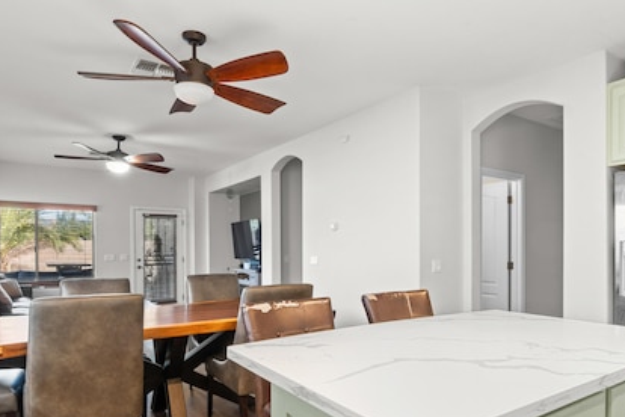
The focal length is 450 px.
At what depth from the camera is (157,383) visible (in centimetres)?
269

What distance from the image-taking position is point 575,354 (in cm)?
136

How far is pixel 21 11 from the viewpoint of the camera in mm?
2687

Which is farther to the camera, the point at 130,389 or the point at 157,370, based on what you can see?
the point at 157,370

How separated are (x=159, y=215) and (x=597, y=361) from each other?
7833 mm

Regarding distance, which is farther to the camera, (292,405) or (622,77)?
(622,77)

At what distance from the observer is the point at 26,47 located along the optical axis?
315cm

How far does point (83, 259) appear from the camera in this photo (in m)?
7.59

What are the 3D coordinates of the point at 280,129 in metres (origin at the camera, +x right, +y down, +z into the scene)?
(-0.35, -0.87, 5.16)

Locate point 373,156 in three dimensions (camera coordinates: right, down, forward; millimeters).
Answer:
(580, -473, 4241)

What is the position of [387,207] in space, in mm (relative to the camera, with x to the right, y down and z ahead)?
(676, 4, 4012)

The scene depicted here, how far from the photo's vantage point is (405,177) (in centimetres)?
382

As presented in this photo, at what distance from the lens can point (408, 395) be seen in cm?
101

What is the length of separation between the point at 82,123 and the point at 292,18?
10.5 feet

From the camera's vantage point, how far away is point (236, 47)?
122 inches

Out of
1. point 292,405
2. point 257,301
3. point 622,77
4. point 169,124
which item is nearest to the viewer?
point 292,405

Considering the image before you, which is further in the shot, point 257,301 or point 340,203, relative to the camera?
point 340,203

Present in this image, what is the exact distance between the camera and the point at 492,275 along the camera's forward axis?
16.1 feet

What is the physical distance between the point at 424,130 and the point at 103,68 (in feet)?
8.22

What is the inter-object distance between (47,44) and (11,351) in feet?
6.52

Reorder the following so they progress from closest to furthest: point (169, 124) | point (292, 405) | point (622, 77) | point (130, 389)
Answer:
point (292, 405) < point (130, 389) < point (622, 77) < point (169, 124)

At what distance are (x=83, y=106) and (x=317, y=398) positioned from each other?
421cm

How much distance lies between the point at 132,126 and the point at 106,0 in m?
2.69
